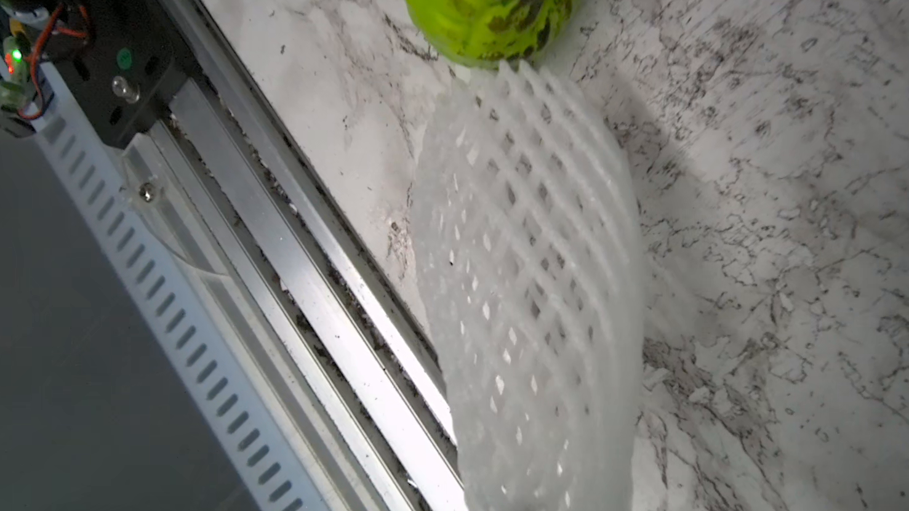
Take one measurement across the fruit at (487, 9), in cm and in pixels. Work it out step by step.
Physical size ≈ 6.0 cm
Opposite edges: (408, 9), (572, 9)
Apparent size = 572 - 408 = 164 px
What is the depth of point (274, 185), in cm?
22.2
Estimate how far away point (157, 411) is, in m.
0.245
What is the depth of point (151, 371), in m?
0.244
